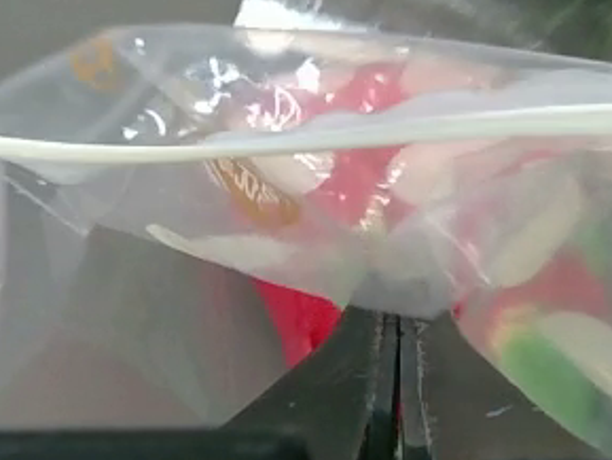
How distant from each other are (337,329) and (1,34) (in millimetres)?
250

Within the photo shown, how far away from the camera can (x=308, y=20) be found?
0.282m

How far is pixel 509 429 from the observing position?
0.080m

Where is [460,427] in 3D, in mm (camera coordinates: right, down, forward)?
(15, 19, 80)

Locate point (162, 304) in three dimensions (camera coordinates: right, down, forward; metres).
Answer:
(-0.048, 0.025, 0.287)

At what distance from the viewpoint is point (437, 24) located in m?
0.283

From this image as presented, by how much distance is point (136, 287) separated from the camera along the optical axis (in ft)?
0.948

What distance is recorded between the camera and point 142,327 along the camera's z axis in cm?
28.5

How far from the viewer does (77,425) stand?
27.5 centimetres

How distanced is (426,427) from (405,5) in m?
0.219

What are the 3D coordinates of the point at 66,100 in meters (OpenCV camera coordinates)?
(-0.084, -0.046, 0.299)

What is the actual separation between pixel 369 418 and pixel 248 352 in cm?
19.9

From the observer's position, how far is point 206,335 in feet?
0.927

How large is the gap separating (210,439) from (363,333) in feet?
0.252

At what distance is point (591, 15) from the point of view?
10.64 inches

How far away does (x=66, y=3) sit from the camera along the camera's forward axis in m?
0.323
